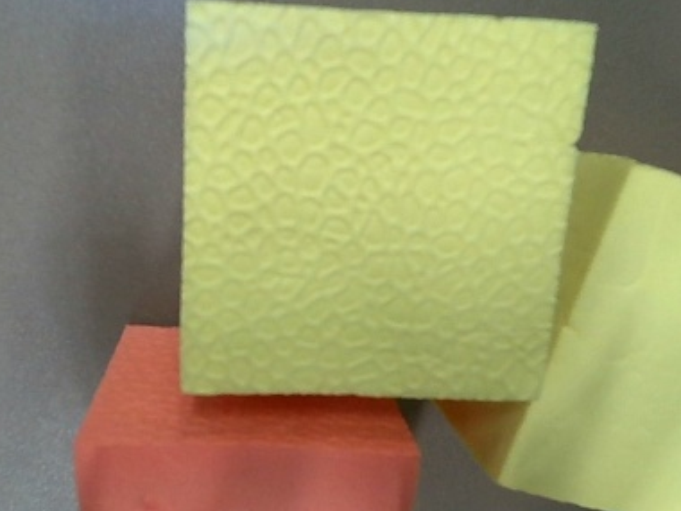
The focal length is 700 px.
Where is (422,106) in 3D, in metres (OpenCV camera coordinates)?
(0.012, -0.021, 0.103)

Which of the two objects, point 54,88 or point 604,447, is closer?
point 604,447

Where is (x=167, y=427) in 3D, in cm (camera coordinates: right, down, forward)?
(-2.8, 2.8, 10.9)

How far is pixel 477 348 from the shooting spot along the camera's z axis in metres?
0.11

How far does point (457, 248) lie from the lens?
10.8cm

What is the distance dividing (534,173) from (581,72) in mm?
15

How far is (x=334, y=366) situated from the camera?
105mm

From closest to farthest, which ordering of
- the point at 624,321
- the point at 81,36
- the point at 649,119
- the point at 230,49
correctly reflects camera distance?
the point at 230,49 < the point at 624,321 < the point at 81,36 < the point at 649,119

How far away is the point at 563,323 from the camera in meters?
0.12

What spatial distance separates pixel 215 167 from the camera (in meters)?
0.10

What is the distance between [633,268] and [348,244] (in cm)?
5.0

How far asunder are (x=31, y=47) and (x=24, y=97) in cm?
1.1

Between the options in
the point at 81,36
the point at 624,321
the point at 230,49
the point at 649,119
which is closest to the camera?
the point at 230,49

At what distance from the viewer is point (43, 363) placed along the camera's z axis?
0.17 metres

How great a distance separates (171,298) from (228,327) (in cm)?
7.2

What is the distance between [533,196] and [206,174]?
1.94 inches

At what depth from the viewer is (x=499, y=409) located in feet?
0.42

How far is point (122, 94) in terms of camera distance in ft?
0.52

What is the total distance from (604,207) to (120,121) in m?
0.10

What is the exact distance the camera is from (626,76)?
0.18 metres

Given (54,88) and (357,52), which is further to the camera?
(54,88)

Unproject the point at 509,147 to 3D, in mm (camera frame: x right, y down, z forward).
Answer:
(25, -16, 107)

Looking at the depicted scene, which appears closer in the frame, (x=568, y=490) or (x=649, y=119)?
(x=568, y=490)
